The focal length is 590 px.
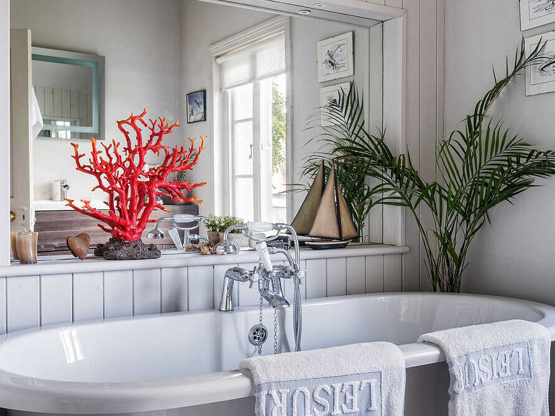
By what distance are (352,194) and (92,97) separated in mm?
1187

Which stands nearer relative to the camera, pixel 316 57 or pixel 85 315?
pixel 85 315

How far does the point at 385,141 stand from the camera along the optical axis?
266cm

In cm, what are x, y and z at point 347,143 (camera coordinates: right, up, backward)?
(32, 29, -267)

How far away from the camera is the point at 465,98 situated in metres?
2.59

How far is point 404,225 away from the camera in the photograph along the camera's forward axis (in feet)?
8.61

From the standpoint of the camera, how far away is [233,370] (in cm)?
134

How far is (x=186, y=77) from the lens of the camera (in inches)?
91.2

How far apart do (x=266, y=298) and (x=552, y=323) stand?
94 cm

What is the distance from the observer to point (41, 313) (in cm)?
195

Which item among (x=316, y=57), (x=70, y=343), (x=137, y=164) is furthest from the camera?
(x=316, y=57)

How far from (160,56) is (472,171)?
1.33 metres

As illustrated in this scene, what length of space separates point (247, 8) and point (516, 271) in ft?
5.08

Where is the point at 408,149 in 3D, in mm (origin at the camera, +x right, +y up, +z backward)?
(583, 259, -2596)

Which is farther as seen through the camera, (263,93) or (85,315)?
(263,93)

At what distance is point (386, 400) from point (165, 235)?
111 centimetres

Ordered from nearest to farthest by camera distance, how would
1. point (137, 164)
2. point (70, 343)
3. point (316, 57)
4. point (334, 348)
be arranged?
point (334, 348) < point (70, 343) < point (137, 164) < point (316, 57)

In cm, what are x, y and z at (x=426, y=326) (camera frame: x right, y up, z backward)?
(59, -47, -230)

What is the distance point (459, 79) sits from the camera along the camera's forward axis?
8.59ft

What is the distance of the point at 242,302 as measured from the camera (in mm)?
2257

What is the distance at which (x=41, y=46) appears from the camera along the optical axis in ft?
6.80

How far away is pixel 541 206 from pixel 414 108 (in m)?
0.71
